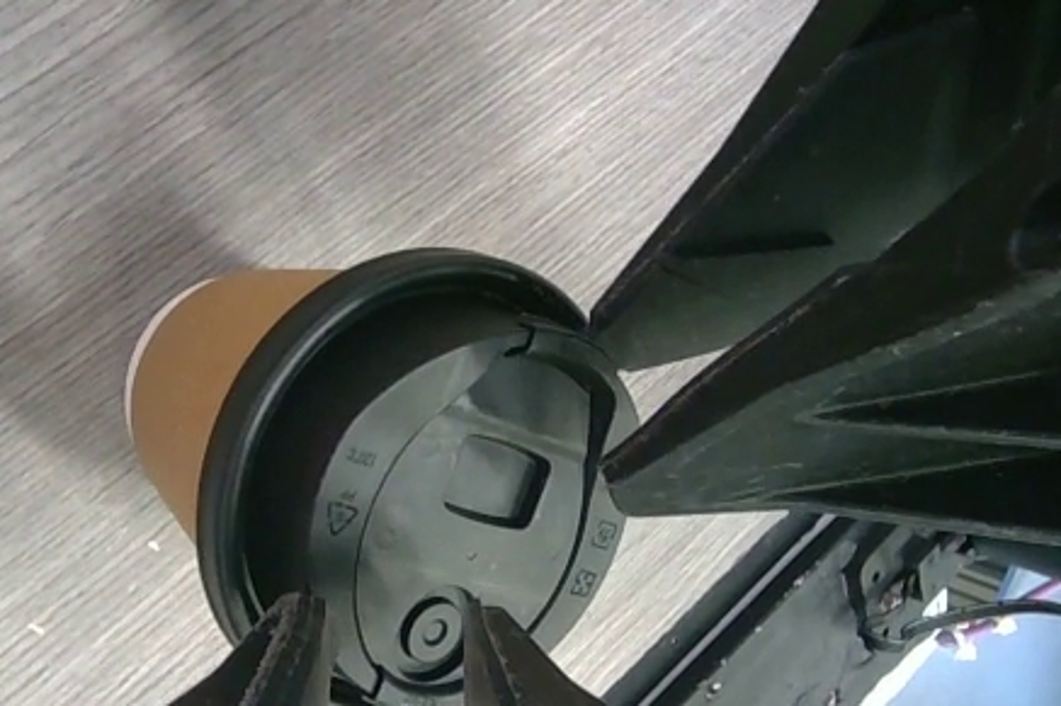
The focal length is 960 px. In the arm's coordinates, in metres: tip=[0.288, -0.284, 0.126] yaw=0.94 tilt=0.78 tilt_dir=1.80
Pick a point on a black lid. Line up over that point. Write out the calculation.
Black lid: at (423, 481)
Going straight down, the gripper lands at: (364, 596)
Error right in the picture ≈ 0.011 m
Error up in the picture ≈ 0.018 m
Picture right, in the arm's axes = (cos(yaw), sin(yaw)) = (cos(0.94), sin(0.94)) = (0.590, 0.808)
Picture up, in the arm's axes = (-sin(yaw), cos(yaw)) = (-0.808, 0.590)
Move = error right * picture right + error up * picture up = 0.011 * (0.590, 0.808) + 0.018 * (-0.808, 0.590) = (-0.008, 0.020) m
Target = tip + move = (0.288, -0.284) + (-0.008, 0.020) = (0.280, -0.264) m
Length of the move = sqrt((-0.008)^2 + 0.020^2) = 0.022 m
Lined up already (within 0.02 m)? 0.022 >= 0.02, so no
